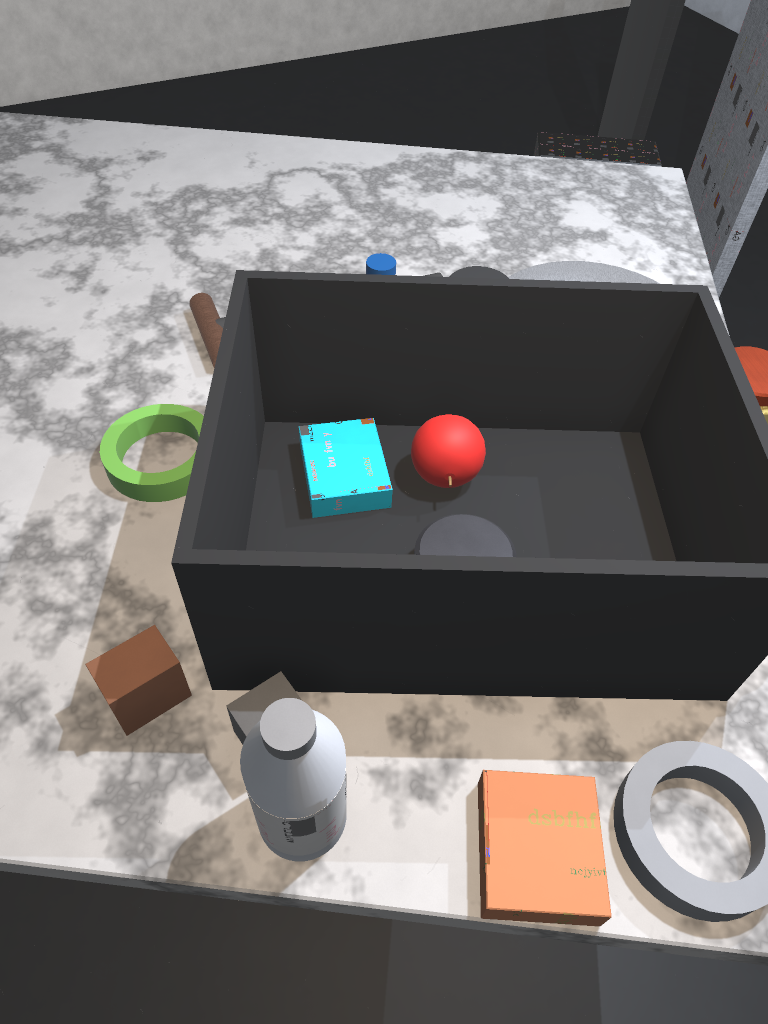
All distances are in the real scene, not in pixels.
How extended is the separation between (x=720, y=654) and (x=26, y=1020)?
115.9cm

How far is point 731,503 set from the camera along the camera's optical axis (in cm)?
57.4

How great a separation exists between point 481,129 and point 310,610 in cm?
292.8

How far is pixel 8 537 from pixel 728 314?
2169mm

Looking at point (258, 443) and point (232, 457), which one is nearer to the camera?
point (232, 457)

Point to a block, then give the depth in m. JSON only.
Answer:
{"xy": [140, 679], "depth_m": 0.531}

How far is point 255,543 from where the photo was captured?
0.67 m

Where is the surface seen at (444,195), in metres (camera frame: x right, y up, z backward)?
(0.084, 0.439, -1.057)

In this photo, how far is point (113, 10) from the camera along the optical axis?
2.88 m

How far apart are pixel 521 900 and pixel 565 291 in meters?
0.47

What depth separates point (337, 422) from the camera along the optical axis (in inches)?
28.74

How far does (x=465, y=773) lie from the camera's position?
55.2 centimetres

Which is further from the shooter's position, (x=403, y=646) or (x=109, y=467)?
(x=109, y=467)

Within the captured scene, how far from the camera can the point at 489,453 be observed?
2.454 ft

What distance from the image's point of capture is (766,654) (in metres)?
0.54

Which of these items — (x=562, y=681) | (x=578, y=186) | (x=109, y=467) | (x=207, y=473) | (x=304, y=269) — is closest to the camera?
(x=207, y=473)

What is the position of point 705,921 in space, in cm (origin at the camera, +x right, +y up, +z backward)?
(20.9, -26.6, -49.6)

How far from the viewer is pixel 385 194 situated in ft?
3.46
